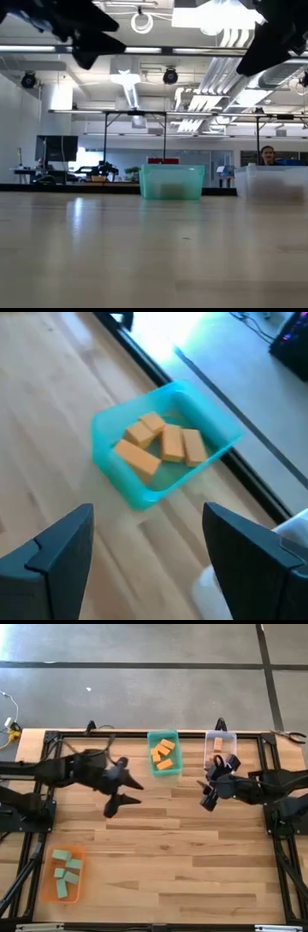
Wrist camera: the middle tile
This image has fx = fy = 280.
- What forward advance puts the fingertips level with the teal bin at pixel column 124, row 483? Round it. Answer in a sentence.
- The approach-axis offset between the TCP and the teal bin at pixel column 124, row 483 is 21 centimeters.
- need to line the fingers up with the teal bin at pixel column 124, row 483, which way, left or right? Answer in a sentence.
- In this image, the teal bin at pixel column 124, row 483 sits on the gripper's left.
